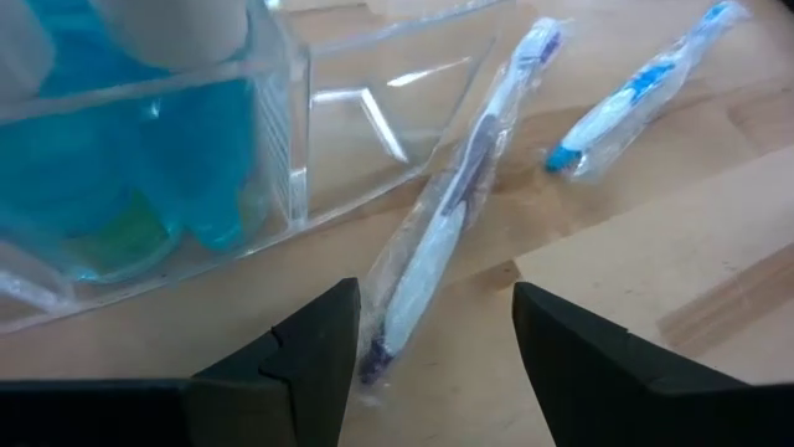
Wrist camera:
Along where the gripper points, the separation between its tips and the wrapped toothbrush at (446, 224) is 45 mm.
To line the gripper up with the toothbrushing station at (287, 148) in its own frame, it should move 53 mm to the left and 32 mm up.
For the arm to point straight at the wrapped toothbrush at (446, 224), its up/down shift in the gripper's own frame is 5 mm up.
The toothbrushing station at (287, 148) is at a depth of 150 mm.
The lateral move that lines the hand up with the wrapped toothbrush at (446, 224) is 7 mm to the right.
